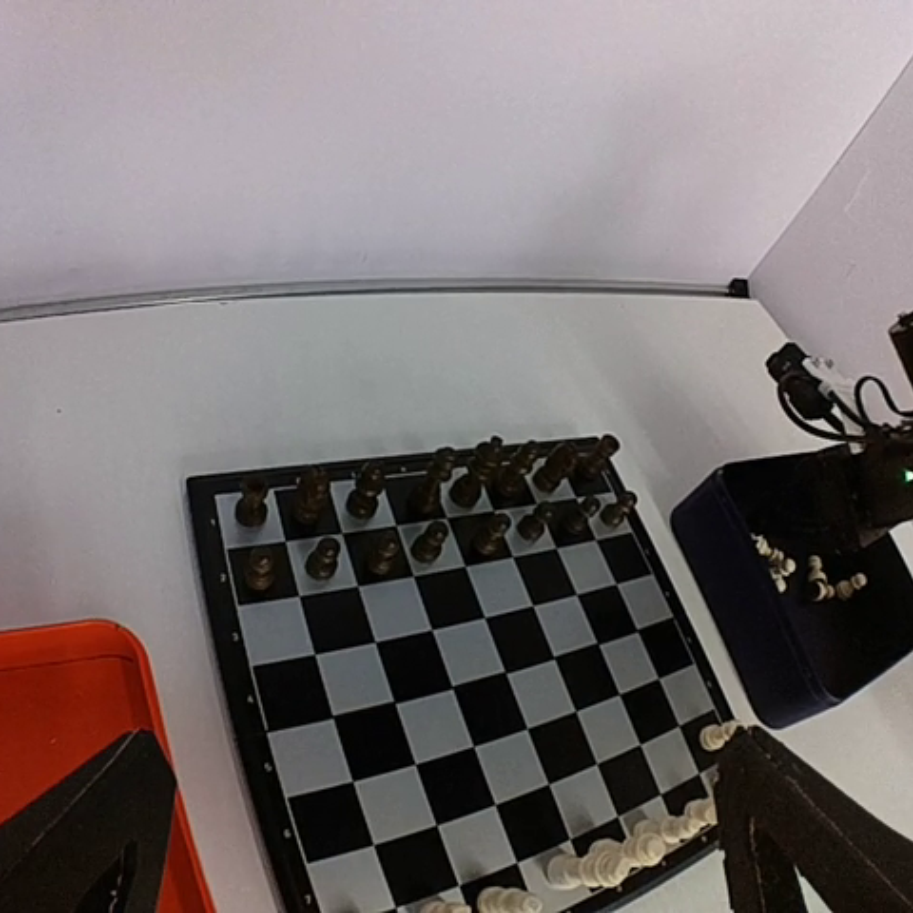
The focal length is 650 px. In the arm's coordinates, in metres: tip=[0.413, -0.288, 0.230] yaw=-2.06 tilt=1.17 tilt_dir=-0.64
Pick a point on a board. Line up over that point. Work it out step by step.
Board: at (457, 718)
Where the gripper would land: (278, 851)
Error right in the picture ≈ 0.081 m
Error up in the picture ≈ 0.074 m
Picture right, in the arm's axes = (cos(yaw), sin(yaw)) = (cos(-2.06), sin(-2.06)) = (-0.470, -0.883)
Picture up, in the arm's axes = (-sin(yaw), cos(yaw)) = (0.883, -0.470)
Move = error right * picture right + error up * picture up = 0.081 * (-0.470, -0.883) + 0.074 * (0.883, -0.470) = (0.027, -0.106) m
Target = tip + move = (0.413, -0.288) + (0.027, -0.106) = (0.440, -0.394) m
Length of the move = sqrt(0.027^2 + (-0.106)^2) = 0.109 m
Lined up to begin with (within 0.02 m)? 0.109 >= 0.02, so no
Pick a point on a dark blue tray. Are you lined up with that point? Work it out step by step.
Dark blue tray: at (809, 670)
Where the gripper would land: (278, 851)
Error right in the picture ≈ 0.299 m
Error up in the picture ≈ 0.097 m
Picture right, in the arm's axes = (cos(yaw), sin(yaw)) = (cos(-2.06), sin(-2.06)) = (-0.470, -0.883)
Picture up, in the arm's axes = (-sin(yaw), cos(yaw)) = (0.883, -0.470)
Move = error right * picture right + error up * picture up = 0.299 * (-0.470, -0.883) + 0.097 * (0.883, -0.470) = (-0.055, -0.310) m
Target = tip + move = (0.413, -0.288) + (-0.055, -0.310) = (0.358, -0.598) m
Length of the move = sqrt((-0.055)^2 + (-0.310)^2) = 0.315 m
Lined up (within 0.02 m)? 0.315 >= 0.02, so no
